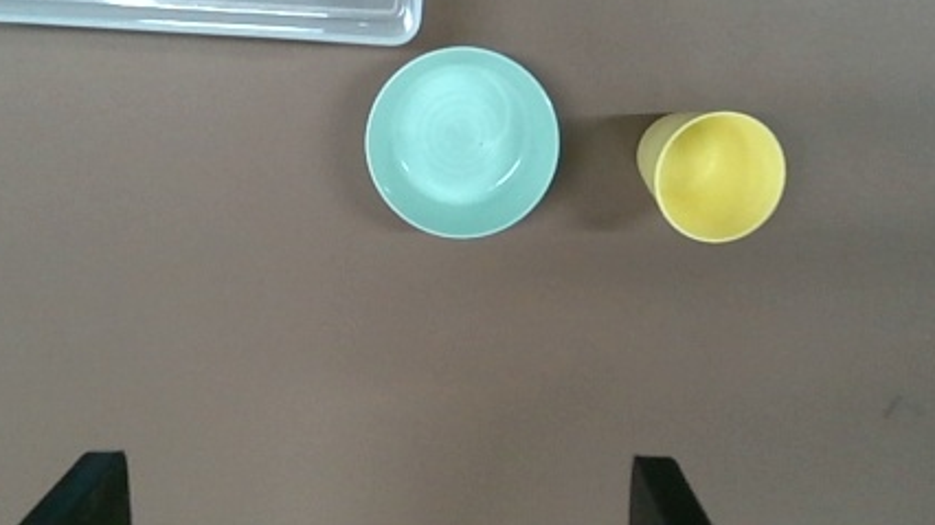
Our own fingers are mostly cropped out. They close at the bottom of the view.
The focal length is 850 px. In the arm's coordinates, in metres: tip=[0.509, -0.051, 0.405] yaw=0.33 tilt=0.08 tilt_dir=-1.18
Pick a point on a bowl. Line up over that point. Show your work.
Bowl: at (464, 141)
Where the gripper would land: (414, 177)
Error right in the image ≈ 0.033 m
Error up in the image ≈ 0.023 m
Image right, in the arm's axes = (cos(yaw), sin(yaw)) = (cos(0.33), sin(0.33)) = (0.946, 0.324)
Image up, in the arm's axes = (-sin(yaw), cos(yaw)) = (-0.324, 0.946)
Move = error right × image right + error up × image up = 0.033 × (0.946, 0.324) + 0.023 × (-0.324, 0.946) = (0.024, 0.032) m
New position = tip + move = (0.509, -0.051) + (0.024, 0.032) = (0.533, -0.019) m
Distance to move = √(0.024² + 0.032²) = 0.040 m
Lined up before the move (within 0.02 m)? 0.040 ≥ 0.02, so no
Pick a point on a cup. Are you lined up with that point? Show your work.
Cup: at (714, 176)
Where the gripper would land: (414, 177)
Error right in the image ≈ 0.192 m
Error up in the image ≈ 0.002 m
Image right, in the arm's axes = (cos(yaw), sin(yaw)) = (cos(0.33), sin(0.33)) = (0.946, 0.324)
Image up, in the arm's axes = (-sin(yaw), cos(yaw)) = (-0.324, 0.946)
Move = error right × image right + error up × image up = 0.192 × (0.946, 0.324) + 0.002 × (-0.324, 0.946) = (0.181, 0.064) m
New position = tip + move = (0.509, -0.051) + (0.181, 0.064) = (0.690, 0.013) m
Distance to move = √(0.181² + 0.064²) = 0.192 m
Lined up (within 0.02 m)? 0.192 ≥ 0.02, so no
